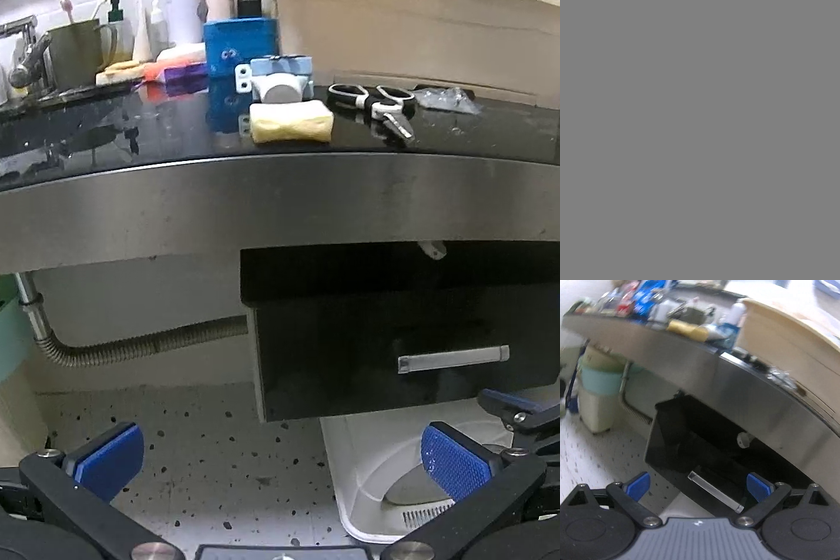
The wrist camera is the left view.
Question: What's the depth to the countertop near (168, 149) in metres?
Answer: 0.293m

Question: Give me the difference in range between pixel (69, 69) and the yellow sponge near (290, 123), the first being farther. [metres]
Answer: 0.326m

Question: Please identify which of pixel (0, 417) and pixel (312, 362) is nearest the camera.
Answer: Pixel (312, 362)

Question: Assess if pixel (432, 309) is at a larger distance from the camera than pixel (533, 236).
Answer: Yep

